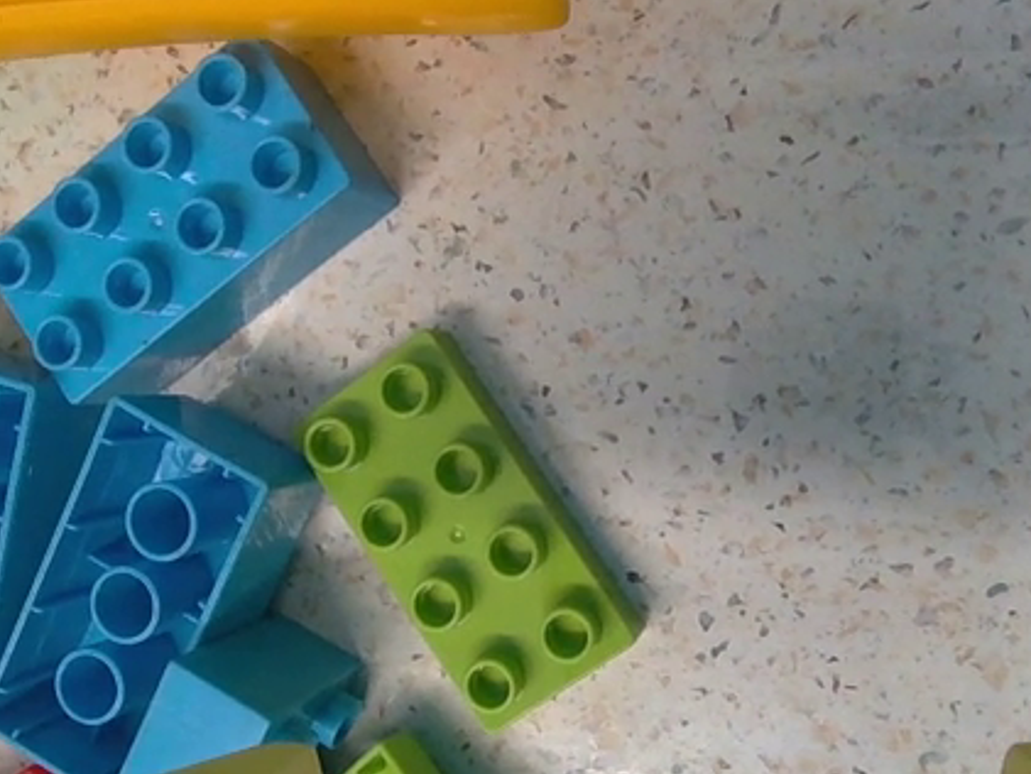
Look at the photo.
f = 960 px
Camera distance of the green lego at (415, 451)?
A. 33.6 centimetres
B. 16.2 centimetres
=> B.
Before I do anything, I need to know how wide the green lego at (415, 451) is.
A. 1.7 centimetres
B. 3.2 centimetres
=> B.
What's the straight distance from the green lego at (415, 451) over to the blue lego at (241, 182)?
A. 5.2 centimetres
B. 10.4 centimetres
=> A.
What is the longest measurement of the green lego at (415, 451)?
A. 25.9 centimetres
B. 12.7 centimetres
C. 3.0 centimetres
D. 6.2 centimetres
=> D.
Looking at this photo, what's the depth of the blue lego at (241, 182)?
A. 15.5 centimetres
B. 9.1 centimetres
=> A.
